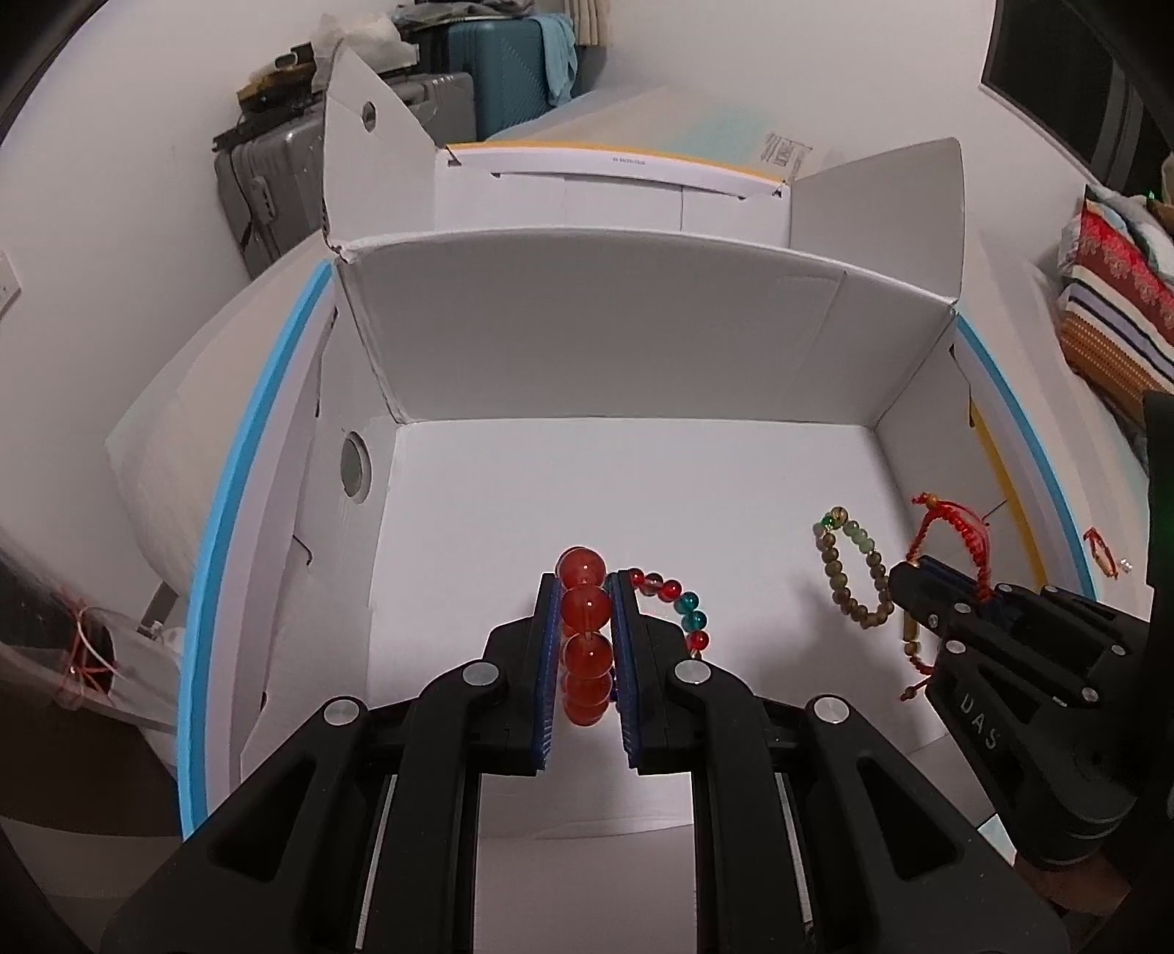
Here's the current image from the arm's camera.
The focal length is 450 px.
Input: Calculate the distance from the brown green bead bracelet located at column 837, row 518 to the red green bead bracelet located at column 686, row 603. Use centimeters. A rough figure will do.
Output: Somewhere around 11 centimeters.
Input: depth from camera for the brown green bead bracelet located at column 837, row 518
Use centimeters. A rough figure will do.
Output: Close to 23 centimeters.
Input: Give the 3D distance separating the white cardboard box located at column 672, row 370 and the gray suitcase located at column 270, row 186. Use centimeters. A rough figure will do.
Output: ~63 centimeters
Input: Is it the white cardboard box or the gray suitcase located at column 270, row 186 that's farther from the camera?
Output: The gray suitcase is the more distant one.
